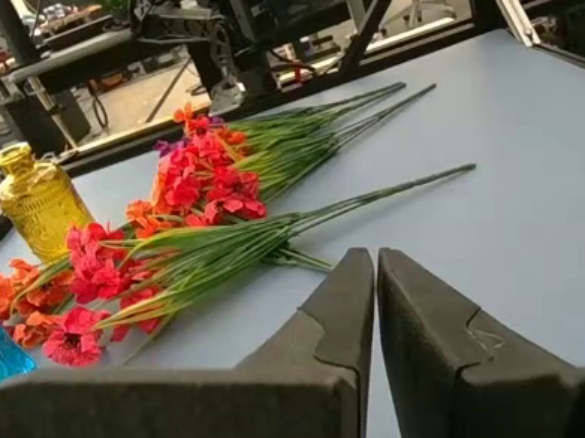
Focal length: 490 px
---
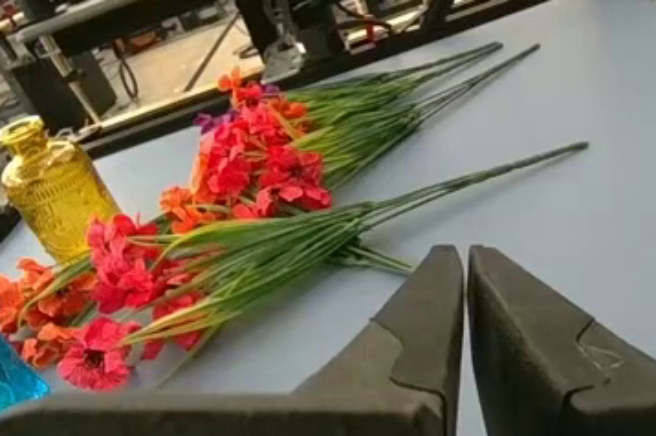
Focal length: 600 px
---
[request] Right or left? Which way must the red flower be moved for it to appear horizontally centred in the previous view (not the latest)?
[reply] right
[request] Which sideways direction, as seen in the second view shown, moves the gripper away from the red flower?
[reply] right
